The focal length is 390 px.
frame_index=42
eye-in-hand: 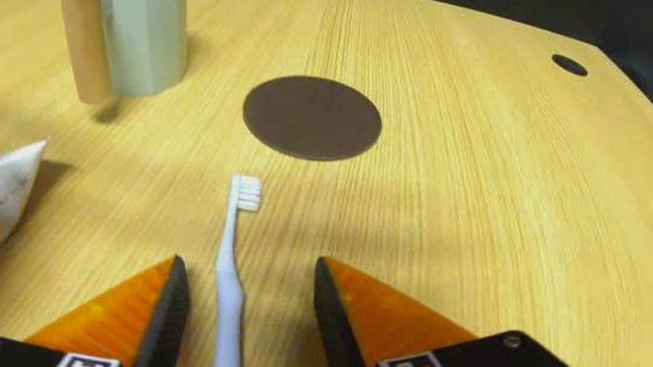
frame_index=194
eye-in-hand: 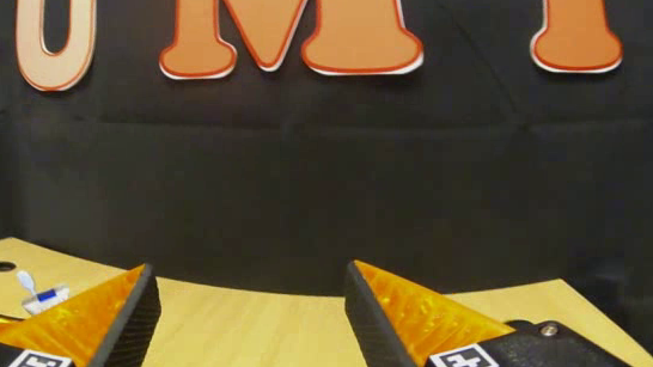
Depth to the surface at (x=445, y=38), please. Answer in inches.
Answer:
Approximately 16.0 in.
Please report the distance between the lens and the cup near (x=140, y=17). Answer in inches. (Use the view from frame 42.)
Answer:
Approximately 6.8 in.
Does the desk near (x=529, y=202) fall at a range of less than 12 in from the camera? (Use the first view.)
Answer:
Yep.
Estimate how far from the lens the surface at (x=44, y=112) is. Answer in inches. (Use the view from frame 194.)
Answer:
Approximately 21.3 in.
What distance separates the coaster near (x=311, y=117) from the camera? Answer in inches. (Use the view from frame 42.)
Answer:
Approximately 9.1 in.
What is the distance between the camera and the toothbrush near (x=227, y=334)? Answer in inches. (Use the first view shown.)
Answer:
Approximately 5.1 in.
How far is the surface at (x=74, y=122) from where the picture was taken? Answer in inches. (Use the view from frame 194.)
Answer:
Approximately 21.0 in.
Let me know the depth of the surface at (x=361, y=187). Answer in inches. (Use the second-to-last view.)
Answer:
Approximately 7.9 in.
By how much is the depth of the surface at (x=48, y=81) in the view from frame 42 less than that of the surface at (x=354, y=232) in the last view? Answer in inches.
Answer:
11.5 in.
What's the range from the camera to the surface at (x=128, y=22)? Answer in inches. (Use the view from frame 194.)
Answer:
Approximately 18.3 in.
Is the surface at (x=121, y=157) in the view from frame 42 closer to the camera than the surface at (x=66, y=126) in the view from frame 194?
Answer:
Yep.
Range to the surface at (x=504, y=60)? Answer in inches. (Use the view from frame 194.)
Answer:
Approximately 15.9 in.
